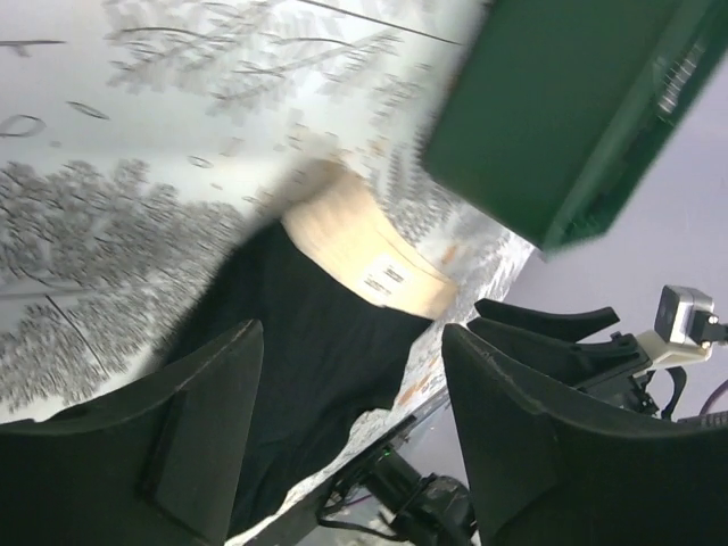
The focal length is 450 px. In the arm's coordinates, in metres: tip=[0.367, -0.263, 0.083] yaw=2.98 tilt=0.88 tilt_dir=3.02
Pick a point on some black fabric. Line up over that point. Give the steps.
Black fabric: pixel (334, 349)
Where the gripper would land: (234, 248)
Offset right in the image: about 0.045 m
Offset up in the image: about -0.118 m
Image right, in the arm's axes = (cos(yaw), sin(yaw)) = (cos(2.98), sin(2.98)) = (-0.987, 0.161)
Image up, in the arm's axes = (-sin(yaw), cos(yaw)) = (-0.161, -0.987)
Move = offset right * image right + offset up * image up = 0.045 * (-0.987, 0.161) + (-0.118) * (-0.161, -0.987) = (-0.025, 0.124) m
New position = tip + move = (0.367, -0.263) + (-0.025, 0.124) = (0.342, -0.139) m
Distance to move = sqrt((-0.025)^2 + 0.124^2) = 0.126 m
Lined up to begin with (within 0.02 m)? 0.126 >= 0.02, so no
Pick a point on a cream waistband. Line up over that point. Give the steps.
Cream waistband: pixel (339, 228)
Where the gripper would land: (234, 248)
Offset right in the image: about 0.048 m
Offset up in the image: about -0.015 m, after correcting for the viewing angle (in raw pixels, the point is above the landing spot)
Image right, in the arm's axes = (cos(yaw), sin(yaw)) = (cos(2.98), sin(2.98)) = (-0.987, 0.161)
Image up, in the arm's axes = (-sin(yaw), cos(yaw)) = (-0.161, -0.987)
Move = offset right * image right + offset up * image up = 0.048 * (-0.987, 0.161) + (-0.015) * (-0.161, -0.987) = (-0.045, 0.023) m
New position = tip + move = (0.367, -0.263) + (-0.045, 0.023) = (0.322, -0.240) m
Distance to move = sqrt((-0.045)^2 + 0.023^2) = 0.051 m
Lined up to begin with (within 0.02 m)? 0.051 >= 0.02, so no
